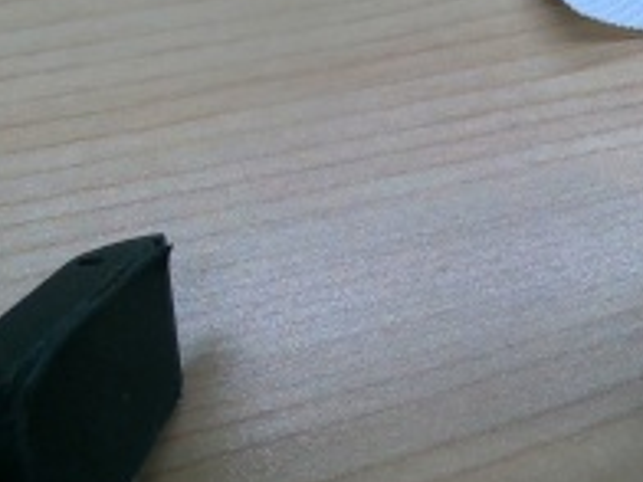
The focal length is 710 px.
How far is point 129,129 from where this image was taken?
4.91 inches

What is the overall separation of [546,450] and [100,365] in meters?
0.060

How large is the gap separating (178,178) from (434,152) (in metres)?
0.043

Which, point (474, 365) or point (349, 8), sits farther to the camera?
point (349, 8)

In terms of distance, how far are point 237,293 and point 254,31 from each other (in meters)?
0.053

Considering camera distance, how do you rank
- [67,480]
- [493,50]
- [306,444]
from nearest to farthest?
1. [67,480]
2. [306,444]
3. [493,50]

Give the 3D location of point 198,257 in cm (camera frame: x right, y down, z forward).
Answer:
(-1.9, 0.3, 11.3)

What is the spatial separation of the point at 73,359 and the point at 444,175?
68mm

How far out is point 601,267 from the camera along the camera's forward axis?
0.351 ft

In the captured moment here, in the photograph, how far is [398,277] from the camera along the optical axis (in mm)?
109

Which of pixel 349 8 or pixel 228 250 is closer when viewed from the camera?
pixel 228 250

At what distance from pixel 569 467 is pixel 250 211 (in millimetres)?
61

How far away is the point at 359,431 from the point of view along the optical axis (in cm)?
9.9

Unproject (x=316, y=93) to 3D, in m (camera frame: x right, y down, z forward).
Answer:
(-0.001, -0.026, 0.126)

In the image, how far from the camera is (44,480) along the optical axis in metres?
0.064

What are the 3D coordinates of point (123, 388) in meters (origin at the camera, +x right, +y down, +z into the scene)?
(-0.021, 0.015, 0.077)

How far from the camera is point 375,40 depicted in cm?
13.0

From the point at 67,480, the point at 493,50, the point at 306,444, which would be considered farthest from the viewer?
the point at 493,50

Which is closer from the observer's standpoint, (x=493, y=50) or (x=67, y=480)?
(x=67, y=480)

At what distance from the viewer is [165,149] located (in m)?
0.122

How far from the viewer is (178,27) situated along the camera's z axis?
13.5cm

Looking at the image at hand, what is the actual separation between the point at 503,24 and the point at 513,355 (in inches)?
2.54

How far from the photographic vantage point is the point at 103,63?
0.432ft
